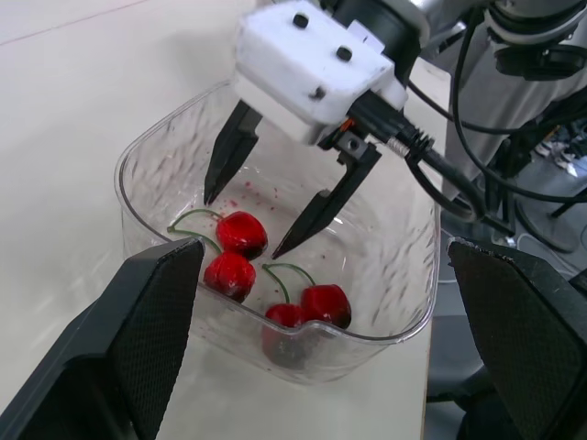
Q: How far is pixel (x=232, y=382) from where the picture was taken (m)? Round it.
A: 0.17
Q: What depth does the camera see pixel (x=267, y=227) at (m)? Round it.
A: 0.25
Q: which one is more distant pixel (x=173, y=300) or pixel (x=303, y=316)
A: pixel (x=303, y=316)
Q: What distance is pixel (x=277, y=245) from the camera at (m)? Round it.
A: 0.24
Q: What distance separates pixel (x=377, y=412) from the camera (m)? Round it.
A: 0.19
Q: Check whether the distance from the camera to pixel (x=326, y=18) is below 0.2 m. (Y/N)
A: Y
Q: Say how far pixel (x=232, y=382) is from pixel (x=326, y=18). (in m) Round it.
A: 0.16
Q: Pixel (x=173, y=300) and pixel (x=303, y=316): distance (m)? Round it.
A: 0.13
